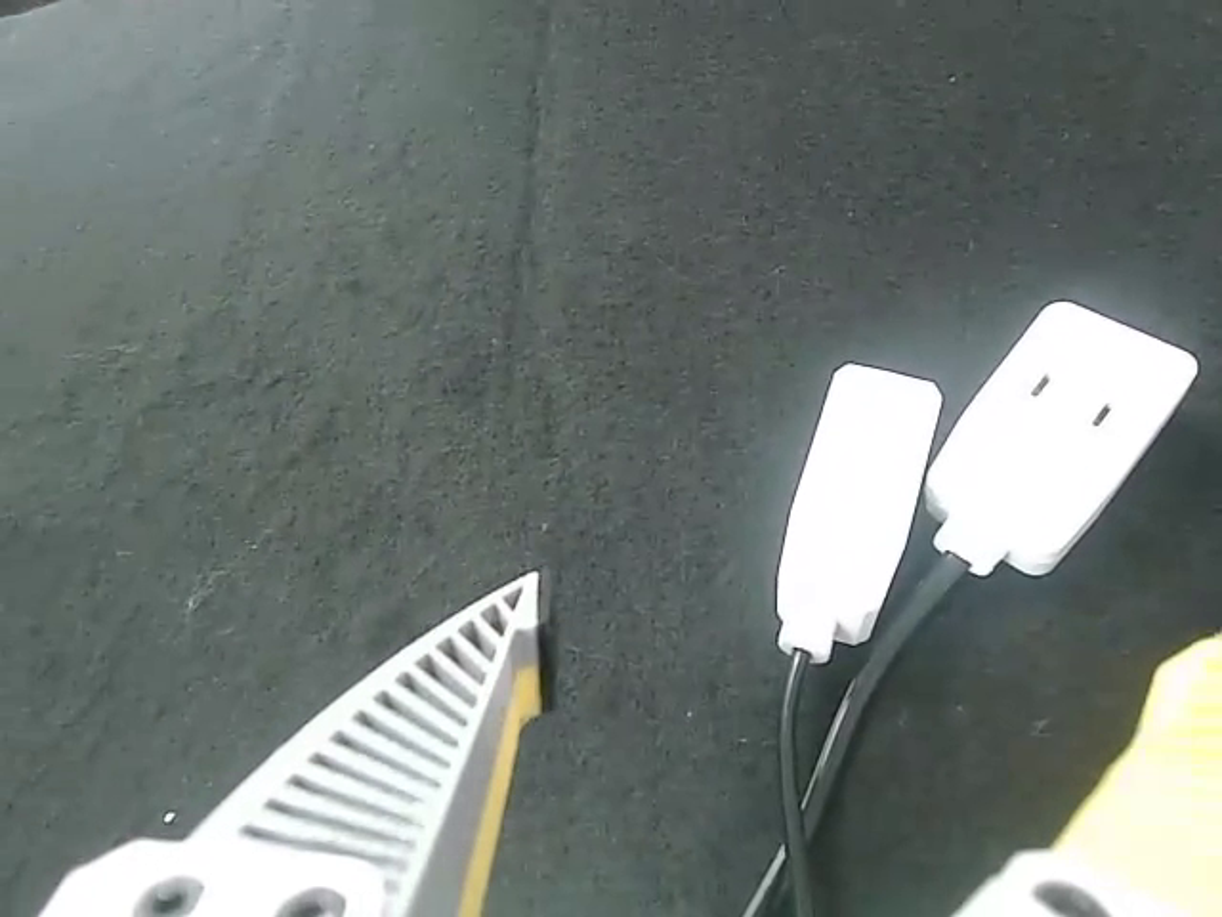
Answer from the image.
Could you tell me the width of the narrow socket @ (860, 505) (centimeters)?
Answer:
2.2 cm
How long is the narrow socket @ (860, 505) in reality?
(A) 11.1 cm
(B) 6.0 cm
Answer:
(B)
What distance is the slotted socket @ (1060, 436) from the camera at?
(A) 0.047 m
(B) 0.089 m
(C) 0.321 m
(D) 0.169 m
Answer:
(D)
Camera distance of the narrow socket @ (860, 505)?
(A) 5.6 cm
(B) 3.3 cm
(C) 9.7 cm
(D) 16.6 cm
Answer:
(D)
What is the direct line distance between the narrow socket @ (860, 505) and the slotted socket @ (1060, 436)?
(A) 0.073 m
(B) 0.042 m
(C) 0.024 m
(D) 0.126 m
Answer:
(B)
